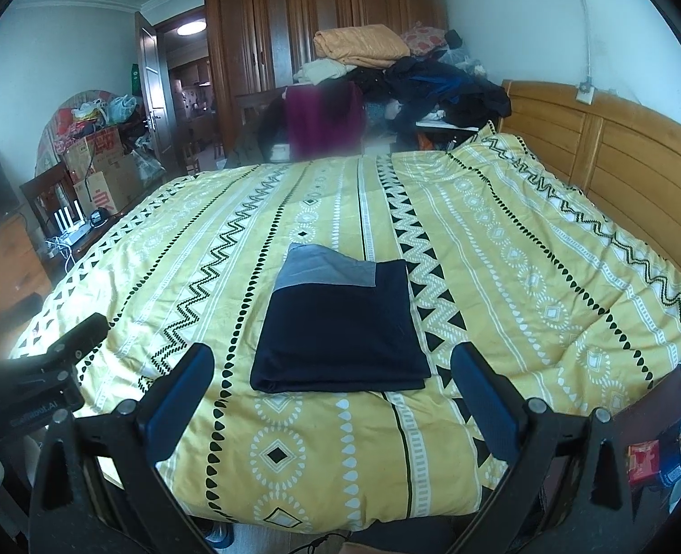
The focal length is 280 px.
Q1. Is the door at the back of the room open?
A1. Yes, it's open.

Q2. What distance is the surface at (232,300) from the camera at? (in mm)
A2. 541

Q3. Distance, the orange blanket at pixel (364,44) to the surface at (244,199)? (in mm)
A3. 1449

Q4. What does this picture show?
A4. Two dark robot gripper arms reach over a bed with a yellow patterned sheet and a folded dark cloth on it, in a cluttered bedroom.

Q5. Find out if the surface at (500,262) is farther than 1000mm from the camera
Write 1 for yes and 0 for no.
A5. 0

Q6. What's the distance to the orange blanket at pixel (364,44) from the camera position? (in mm)
A6. 1398

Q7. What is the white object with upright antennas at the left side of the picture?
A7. It looks like a Wi-Fi router.

